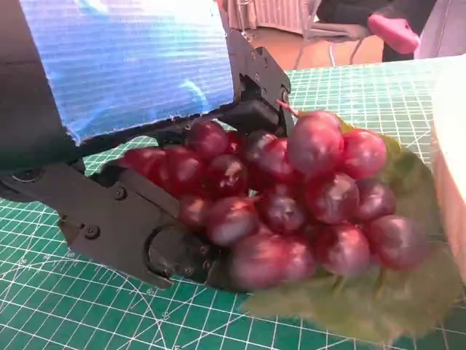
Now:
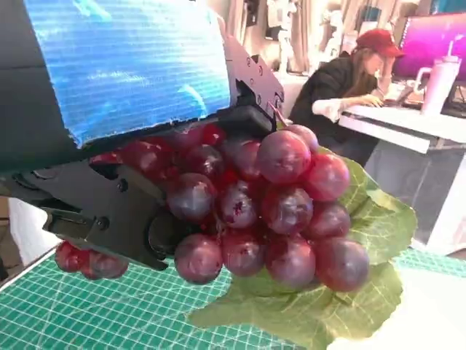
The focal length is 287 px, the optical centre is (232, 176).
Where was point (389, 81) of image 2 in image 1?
out of view
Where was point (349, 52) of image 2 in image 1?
out of view
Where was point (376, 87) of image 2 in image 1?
out of view
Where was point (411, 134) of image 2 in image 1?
out of view
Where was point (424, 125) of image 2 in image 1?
out of view
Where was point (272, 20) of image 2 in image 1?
out of view
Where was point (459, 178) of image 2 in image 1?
out of view
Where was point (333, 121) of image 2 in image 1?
out of view
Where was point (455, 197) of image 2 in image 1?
out of view
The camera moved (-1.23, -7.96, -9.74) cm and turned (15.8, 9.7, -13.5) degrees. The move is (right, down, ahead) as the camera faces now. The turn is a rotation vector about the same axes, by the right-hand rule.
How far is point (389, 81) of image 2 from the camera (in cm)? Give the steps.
Match in image 1: out of view, so can't triangulate
Depth by eye ~ 160.7 cm
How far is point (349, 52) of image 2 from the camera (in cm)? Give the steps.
Match in image 1: out of view, so can't triangulate
Depth by eye ~ 168.7 cm
